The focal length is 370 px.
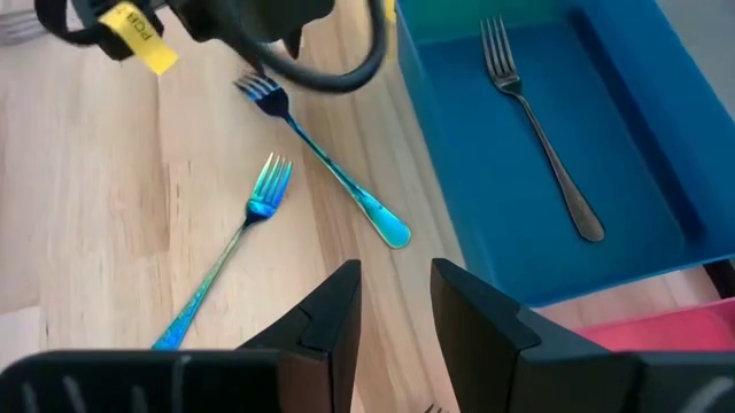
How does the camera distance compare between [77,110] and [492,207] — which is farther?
[77,110]

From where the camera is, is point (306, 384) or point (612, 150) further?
point (612, 150)

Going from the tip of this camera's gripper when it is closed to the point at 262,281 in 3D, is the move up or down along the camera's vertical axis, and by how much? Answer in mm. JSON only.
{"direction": "down", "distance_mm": 34}

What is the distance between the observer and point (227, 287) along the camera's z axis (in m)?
0.27

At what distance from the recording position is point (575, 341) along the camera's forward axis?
61 mm

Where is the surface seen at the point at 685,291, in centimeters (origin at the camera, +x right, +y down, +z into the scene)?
(23.1, 6.0, 26.6)

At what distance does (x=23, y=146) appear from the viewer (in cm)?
30.3

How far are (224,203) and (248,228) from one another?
0.095ft

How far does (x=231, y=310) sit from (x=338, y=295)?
8.27 inches

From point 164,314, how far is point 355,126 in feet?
0.66

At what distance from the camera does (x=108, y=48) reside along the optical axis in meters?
0.19

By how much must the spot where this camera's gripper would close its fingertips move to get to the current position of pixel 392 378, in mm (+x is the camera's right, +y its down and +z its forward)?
(7, 95, 139)

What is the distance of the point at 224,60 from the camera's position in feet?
1.09

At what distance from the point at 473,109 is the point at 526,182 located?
7.7 centimetres

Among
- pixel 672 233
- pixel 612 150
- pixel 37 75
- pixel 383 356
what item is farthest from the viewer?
pixel 37 75

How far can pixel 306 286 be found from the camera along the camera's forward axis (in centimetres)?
26.8

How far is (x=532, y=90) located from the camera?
0.32 metres

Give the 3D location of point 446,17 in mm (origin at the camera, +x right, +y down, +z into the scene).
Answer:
(70, -167, 322)

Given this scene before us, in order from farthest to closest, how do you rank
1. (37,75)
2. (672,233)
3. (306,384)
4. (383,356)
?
(37,75) > (672,233) > (383,356) > (306,384)

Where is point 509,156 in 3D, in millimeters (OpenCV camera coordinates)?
(117, -43, 302)

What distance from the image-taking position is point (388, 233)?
279mm

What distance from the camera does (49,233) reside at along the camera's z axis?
10.99 inches

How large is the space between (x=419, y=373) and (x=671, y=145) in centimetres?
25.2

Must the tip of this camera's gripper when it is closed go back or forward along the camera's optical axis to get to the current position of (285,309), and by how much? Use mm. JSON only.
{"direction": "forward", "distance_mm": 154}

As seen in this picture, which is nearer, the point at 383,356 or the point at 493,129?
the point at 383,356

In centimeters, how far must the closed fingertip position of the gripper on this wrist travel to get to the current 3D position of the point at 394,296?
16.3

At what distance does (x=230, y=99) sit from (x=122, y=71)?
10.4 centimetres
